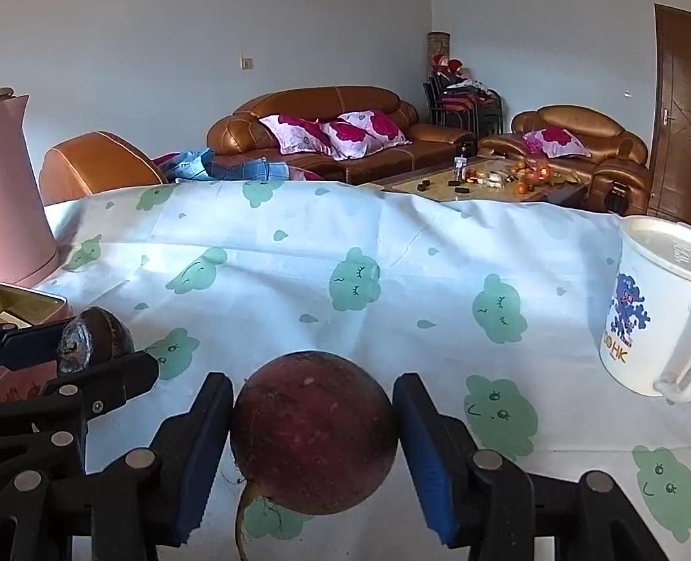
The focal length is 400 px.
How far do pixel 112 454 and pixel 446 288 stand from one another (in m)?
0.269

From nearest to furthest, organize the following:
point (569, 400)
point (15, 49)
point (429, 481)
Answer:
1. point (429, 481)
2. point (569, 400)
3. point (15, 49)

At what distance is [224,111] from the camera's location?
102.81 inches

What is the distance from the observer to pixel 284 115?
262.6 centimetres

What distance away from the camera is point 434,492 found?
7.7 centimetres

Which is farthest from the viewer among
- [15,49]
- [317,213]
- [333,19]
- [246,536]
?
[333,19]

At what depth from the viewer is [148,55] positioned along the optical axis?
206.0 cm

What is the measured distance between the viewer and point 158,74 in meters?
2.159

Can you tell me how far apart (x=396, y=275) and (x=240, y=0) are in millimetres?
3002

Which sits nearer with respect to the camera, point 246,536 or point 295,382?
point 295,382

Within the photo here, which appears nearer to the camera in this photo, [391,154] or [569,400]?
[569,400]

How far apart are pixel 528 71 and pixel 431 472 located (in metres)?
4.394

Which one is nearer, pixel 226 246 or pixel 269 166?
pixel 226 246

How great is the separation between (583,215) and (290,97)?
9.243 ft

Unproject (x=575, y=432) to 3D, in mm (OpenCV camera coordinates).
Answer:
(134, 86, 187)

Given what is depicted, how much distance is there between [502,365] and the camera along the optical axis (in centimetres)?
24.2

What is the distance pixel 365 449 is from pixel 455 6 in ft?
15.955

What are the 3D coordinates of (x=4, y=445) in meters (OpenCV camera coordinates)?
(-0.090, 0.045, 0.069)

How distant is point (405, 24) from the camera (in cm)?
359.2

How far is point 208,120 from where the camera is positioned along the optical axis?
255.1 cm

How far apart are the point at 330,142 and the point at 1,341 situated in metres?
2.573

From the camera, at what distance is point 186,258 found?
366 mm

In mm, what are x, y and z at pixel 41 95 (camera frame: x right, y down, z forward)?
(-1783, -1124, 1649)
